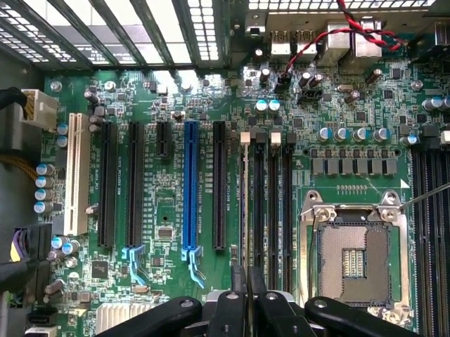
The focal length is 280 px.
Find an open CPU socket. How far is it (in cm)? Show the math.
Location: (351, 260)
Edges: (300, 257), (409, 258)
Size in the image = √((409 − 300)² + (258 − 257)²) = 109 px
Real size ≈ 7.7 cm
Depth = focal length × real size / size in the image = 280 × 7.7 / 109 = 19.8 cm
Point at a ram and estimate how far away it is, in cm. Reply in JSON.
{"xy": [244, 210], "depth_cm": 19.9}
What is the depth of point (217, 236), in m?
0.197
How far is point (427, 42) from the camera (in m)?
0.187
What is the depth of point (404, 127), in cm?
20.1
